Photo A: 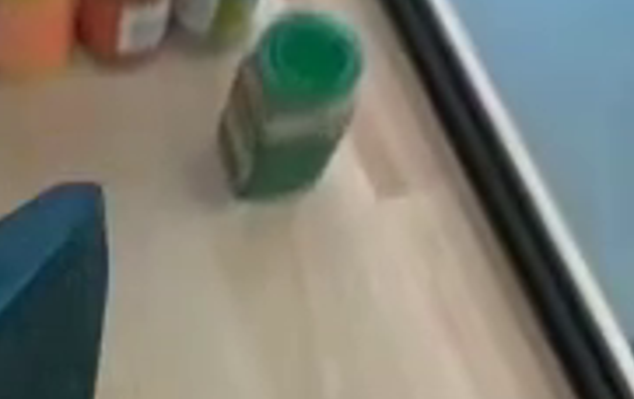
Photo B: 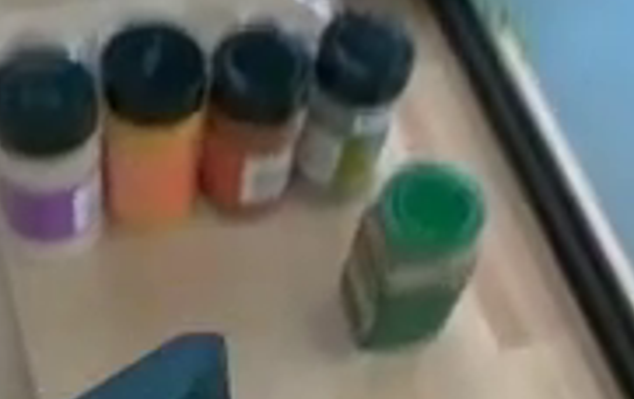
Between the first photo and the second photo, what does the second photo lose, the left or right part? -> Right
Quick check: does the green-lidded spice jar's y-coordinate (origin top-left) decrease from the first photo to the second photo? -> No
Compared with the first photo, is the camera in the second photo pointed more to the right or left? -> Left
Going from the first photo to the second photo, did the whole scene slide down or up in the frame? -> Down
